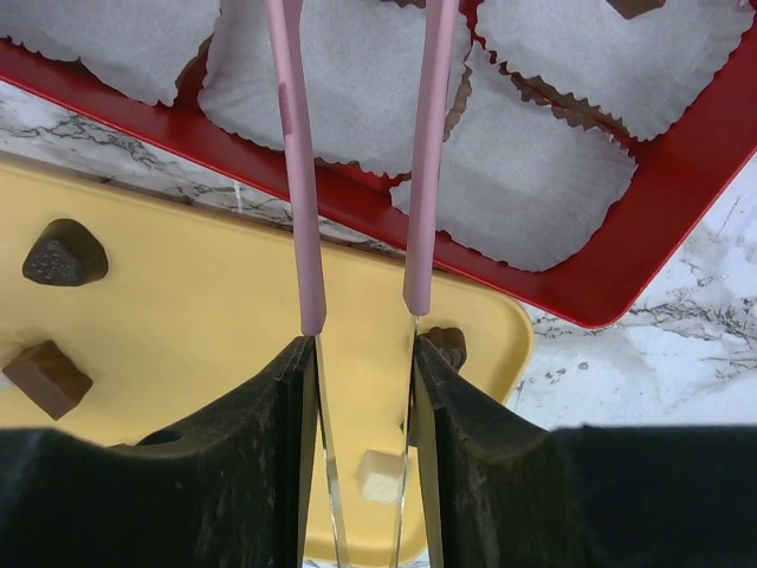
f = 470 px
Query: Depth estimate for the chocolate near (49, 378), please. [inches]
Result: 8.7 in
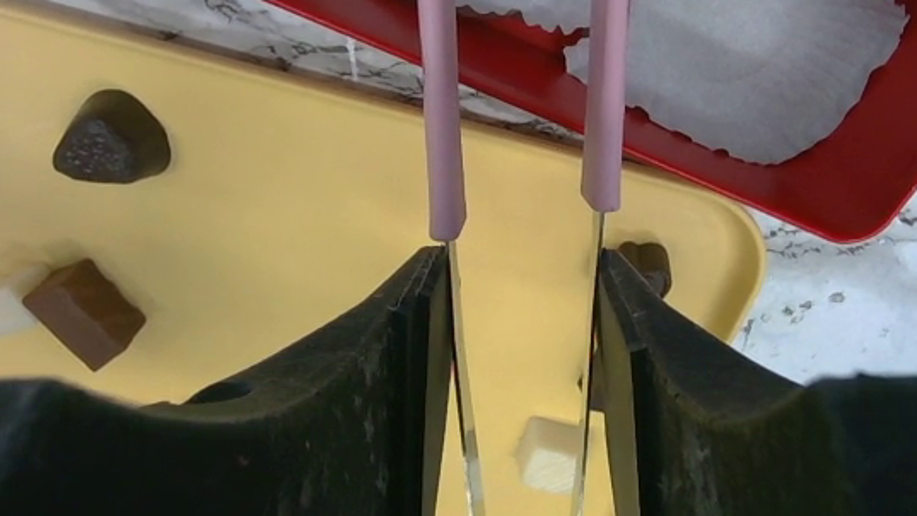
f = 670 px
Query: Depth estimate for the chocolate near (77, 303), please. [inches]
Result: 9.0 in
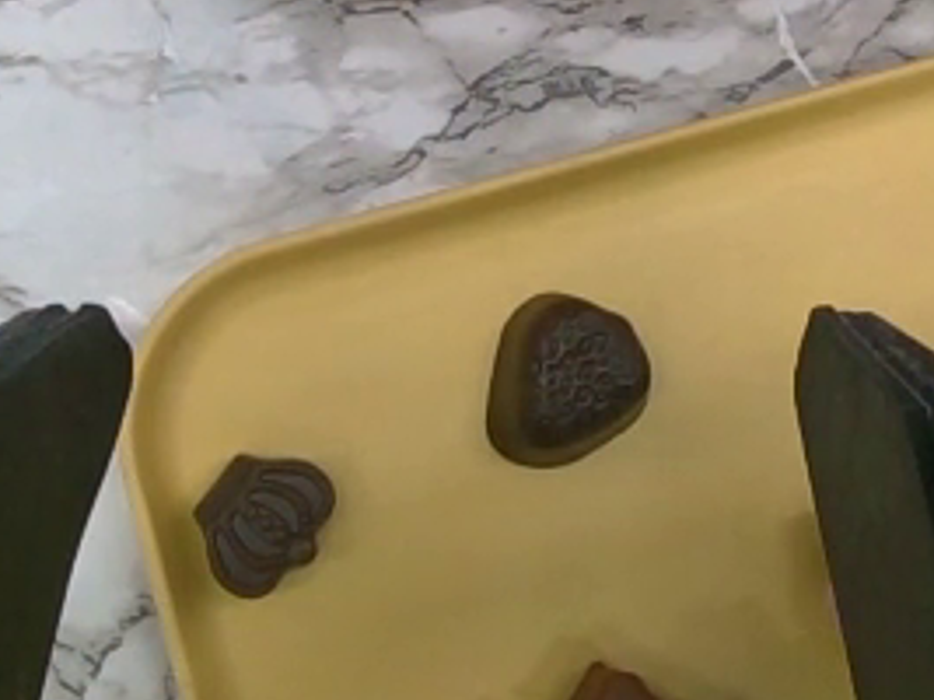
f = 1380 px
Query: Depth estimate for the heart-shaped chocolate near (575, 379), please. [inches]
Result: 9.9 in
